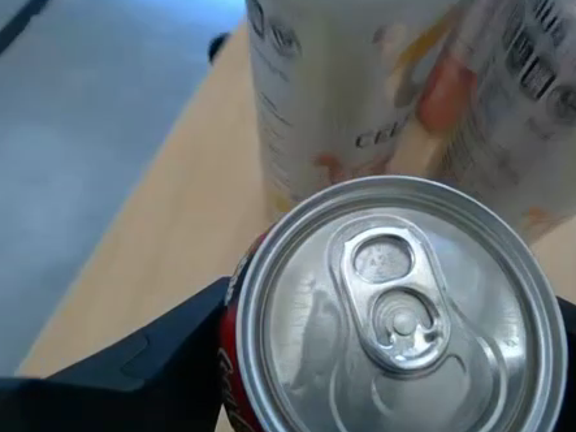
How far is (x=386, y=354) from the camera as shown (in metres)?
0.069

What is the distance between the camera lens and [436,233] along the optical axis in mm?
80

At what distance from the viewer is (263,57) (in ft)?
0.377

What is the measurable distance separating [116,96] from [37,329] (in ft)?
2.643

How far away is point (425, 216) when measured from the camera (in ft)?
0.269

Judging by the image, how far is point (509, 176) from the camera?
0.406ft

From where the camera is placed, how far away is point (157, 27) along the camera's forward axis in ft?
5.446

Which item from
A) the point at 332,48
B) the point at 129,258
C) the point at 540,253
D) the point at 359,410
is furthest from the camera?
the point at 540,253

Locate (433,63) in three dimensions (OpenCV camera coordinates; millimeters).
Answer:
(40, -42, 114)

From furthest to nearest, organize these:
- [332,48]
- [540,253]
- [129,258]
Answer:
[540,253] → [129,258] → [332,48]

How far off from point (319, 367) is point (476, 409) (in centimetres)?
2.7

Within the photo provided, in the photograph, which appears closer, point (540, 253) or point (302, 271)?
point (302, 271)

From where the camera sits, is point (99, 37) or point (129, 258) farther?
point (99, 37)

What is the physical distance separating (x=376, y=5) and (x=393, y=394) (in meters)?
0.076

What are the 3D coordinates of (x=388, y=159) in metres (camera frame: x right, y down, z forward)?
(0.036, -0.020, 0.151)

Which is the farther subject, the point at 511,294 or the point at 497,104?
the point at 497,104

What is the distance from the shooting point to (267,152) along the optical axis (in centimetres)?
15.9

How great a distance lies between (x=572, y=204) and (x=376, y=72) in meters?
0.077

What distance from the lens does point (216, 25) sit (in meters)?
1.680

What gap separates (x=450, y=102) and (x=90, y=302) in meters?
0.212

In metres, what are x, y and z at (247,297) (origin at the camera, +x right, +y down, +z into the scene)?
(-0.007, 0.014, 0.074)

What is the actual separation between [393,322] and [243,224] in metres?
0.157

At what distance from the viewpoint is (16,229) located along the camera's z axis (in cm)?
128.4
